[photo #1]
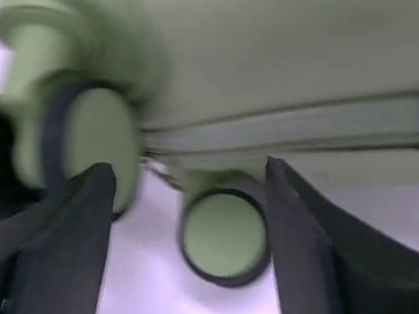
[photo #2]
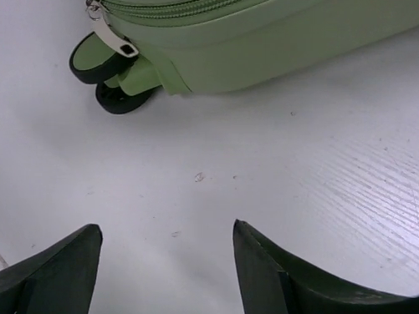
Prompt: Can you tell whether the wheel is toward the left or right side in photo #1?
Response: Left

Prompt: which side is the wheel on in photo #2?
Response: Left

